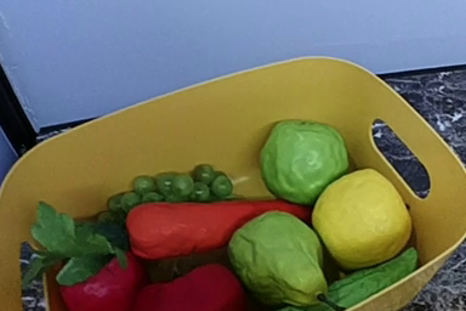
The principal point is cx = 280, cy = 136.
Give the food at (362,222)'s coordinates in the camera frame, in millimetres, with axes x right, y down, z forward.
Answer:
(58, 61, 288)
